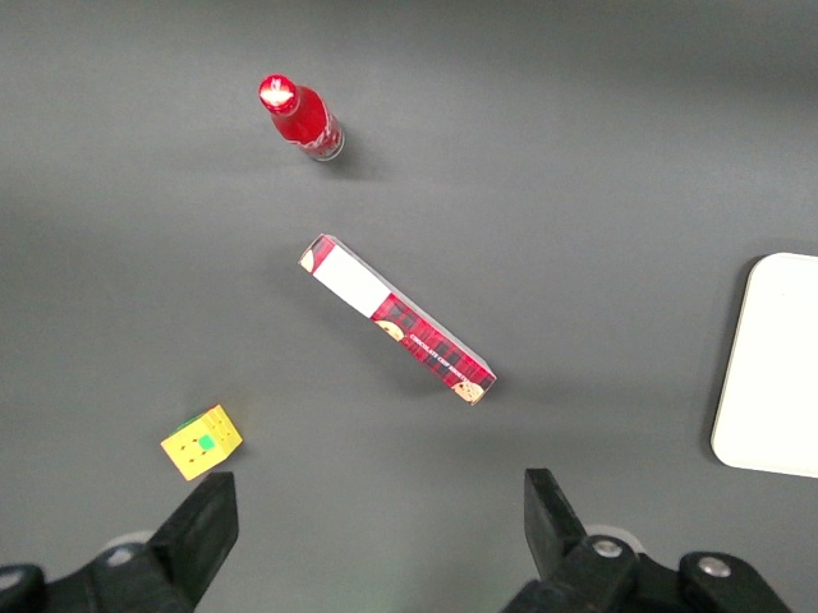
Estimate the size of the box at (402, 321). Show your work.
True size ≈ 22.9 cm
Opposite edges: (311, 246), (487, 390)
Apparent size = √((487 − 311)² + (390 − 246)²) = 227 px
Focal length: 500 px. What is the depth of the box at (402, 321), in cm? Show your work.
Depth = focal length × true size ÷ apparent size = 500 × 22.9 ÷ 227 = 50.4 cm
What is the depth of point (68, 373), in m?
0.585
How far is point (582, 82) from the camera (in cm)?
53.0
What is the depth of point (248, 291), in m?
0.569
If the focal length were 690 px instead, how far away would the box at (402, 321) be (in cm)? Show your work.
Depth = focal length × true size ÷ apparent size = 690 × 22.9 ÷ 227 = 69.6 cm
